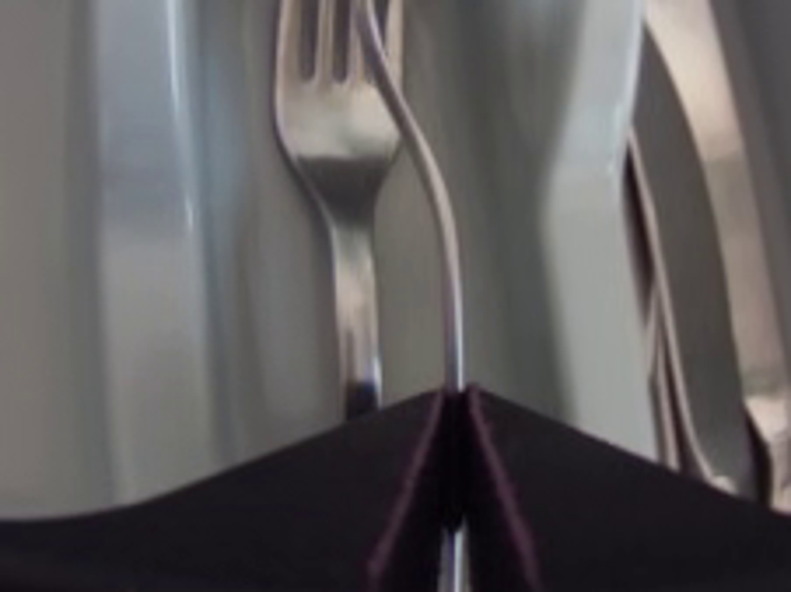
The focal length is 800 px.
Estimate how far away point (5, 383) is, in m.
0.108
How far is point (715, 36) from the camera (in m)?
0.166
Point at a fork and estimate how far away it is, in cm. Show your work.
Pixel: (330, 113)
Edges: (278, 125), (390, 116)
Size in the image = sqrt((390 - 278)^2 + (125 - 116)^2) = 112 px
True size: about 1.9 cm
Depth = focal length * true size / size in the image = 800 * 1.9 / 112 = 13.6 cm
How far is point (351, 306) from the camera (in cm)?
12.8
